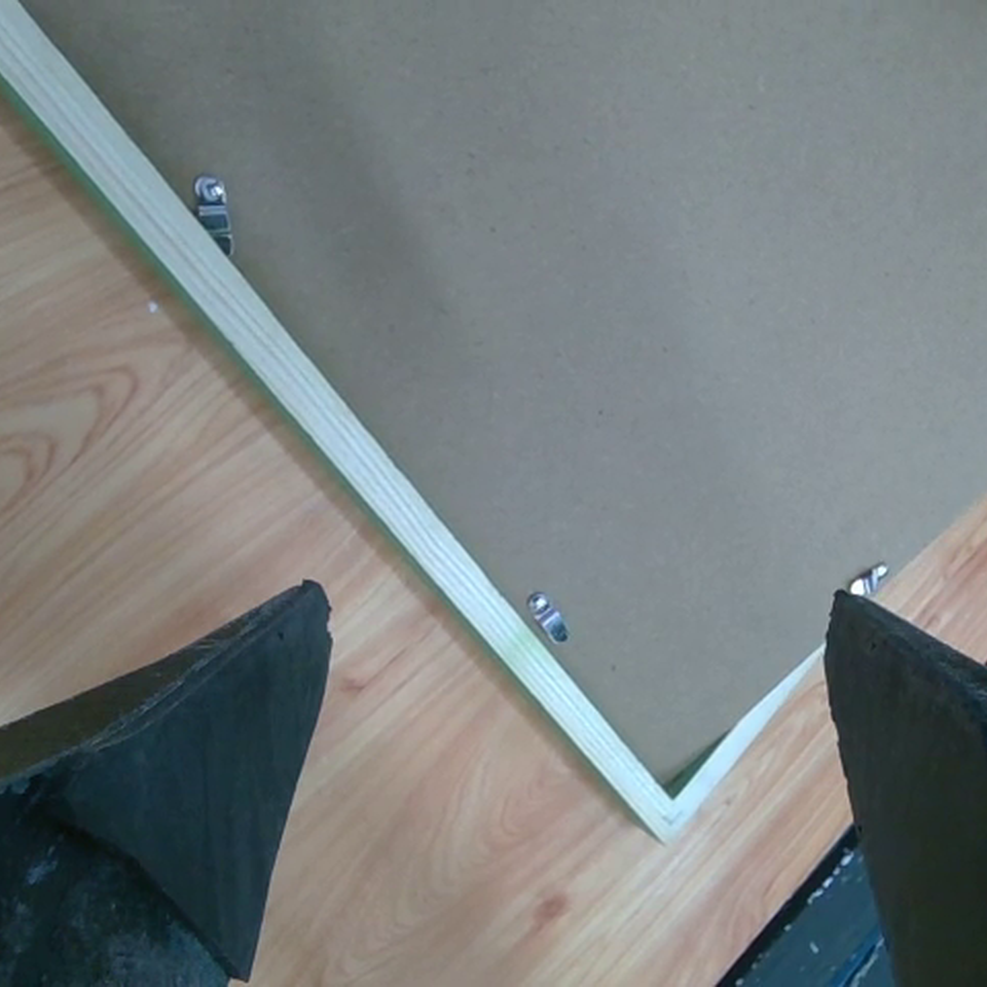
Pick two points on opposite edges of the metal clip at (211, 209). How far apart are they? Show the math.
True size ~ 2.0 cm
Edges: (206, 174), (217, 243)
Size in pixels = sqrt((217 - 206)**2 + (243 - 174)**2) = 70 px
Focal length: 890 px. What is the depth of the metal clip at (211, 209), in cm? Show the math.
Depth = focal length * true size / size in pixels = 890 * 2.0 / 70 = 25.4 cm
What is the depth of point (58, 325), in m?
0.248
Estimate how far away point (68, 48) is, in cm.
23.3
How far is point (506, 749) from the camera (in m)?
0.351
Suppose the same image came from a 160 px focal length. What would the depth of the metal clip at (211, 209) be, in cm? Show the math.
Depth = focal length * true size / size in pixels = 160 * 2.0 / 70 = 4.6 cm
